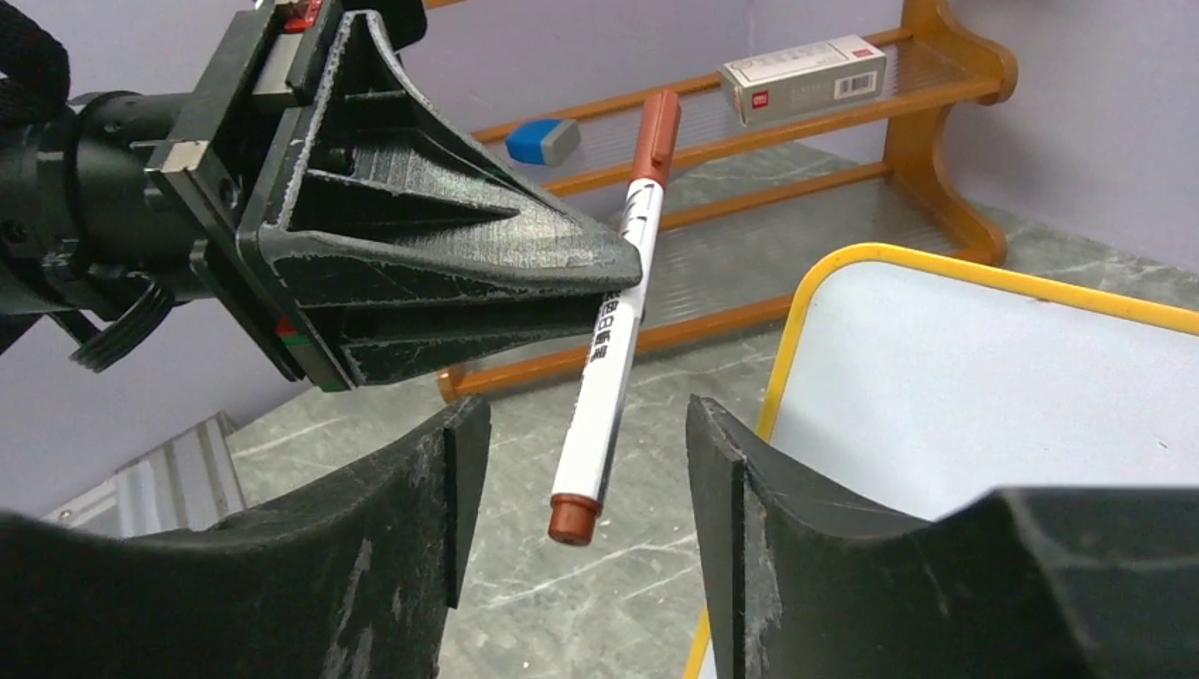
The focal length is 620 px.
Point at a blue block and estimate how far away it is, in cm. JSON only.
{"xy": [542, 139], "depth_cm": 48.6}
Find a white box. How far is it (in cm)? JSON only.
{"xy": [802, 78], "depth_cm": 46.1}
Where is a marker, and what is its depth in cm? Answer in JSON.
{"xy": [611, 355], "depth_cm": 14.0}
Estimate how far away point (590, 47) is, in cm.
63.0
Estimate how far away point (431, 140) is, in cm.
17.0
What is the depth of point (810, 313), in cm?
21.4
